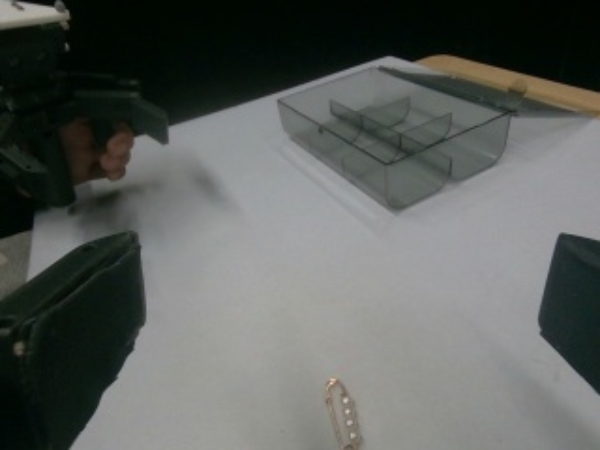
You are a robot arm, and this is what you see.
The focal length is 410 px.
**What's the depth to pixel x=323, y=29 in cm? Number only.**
61

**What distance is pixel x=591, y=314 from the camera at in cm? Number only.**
8

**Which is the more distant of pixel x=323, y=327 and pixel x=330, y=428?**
pixel x=323, y=327

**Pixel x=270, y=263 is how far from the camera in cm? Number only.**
29

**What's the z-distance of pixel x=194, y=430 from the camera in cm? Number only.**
20

